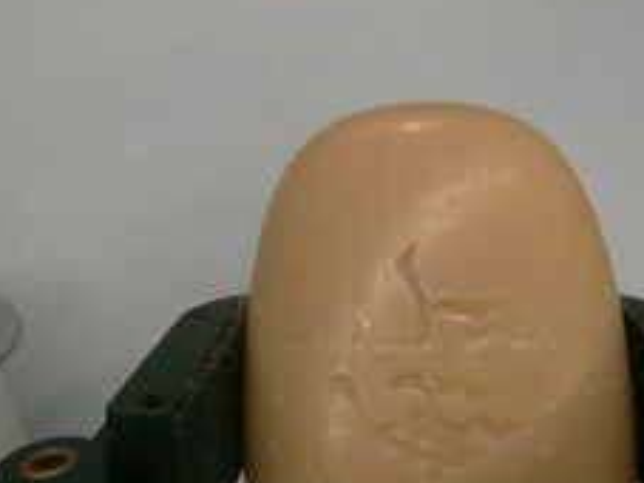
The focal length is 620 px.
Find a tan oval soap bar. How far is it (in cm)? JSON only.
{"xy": [441, 438], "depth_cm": 7.4}
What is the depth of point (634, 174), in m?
0.254
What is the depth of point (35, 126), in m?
0.245
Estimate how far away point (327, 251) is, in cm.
8.2
